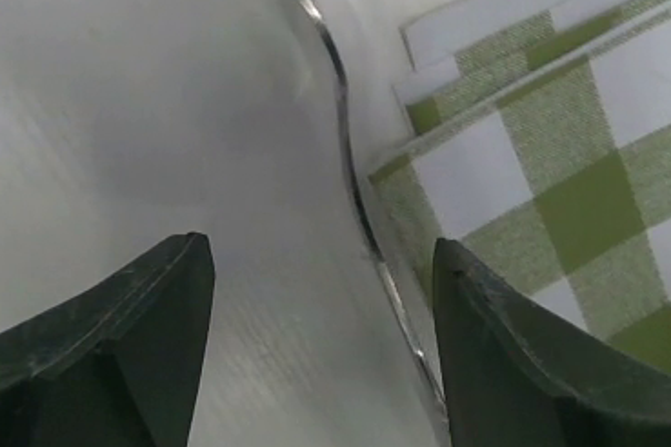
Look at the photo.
Q: Tell me whether the jaws would still fall short of the cloth located at <624, 144> once pushed 0.8 inches along their axis. True or false?
A: true
Q: Tell me whether the jaws would still fall short of the thin metal utensil located at <342, 109> once pushed 3 inches along their axis. True or false?
A: false
Q: Is the closest approach of the TCP's axis to the thin metal utensil located at <342, 109> within 1 inch? True or false?
A: true
Q: Align with the cloth located at <624, 144>: left or right?
A: right
